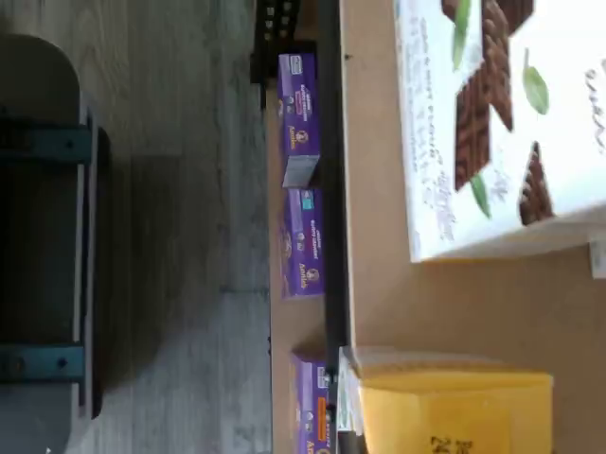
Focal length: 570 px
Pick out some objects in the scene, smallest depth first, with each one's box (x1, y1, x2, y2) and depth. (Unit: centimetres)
- white cookie box: [396, 0, 606, 262]; 14.5 cm
- purple box: [293, 357, 331, 454]; 70.3 cm
- purple box: [281, 189, 324, 298]; 74.0 cm
- purple box: [277, 54, 320, 187]; 75.9 cm

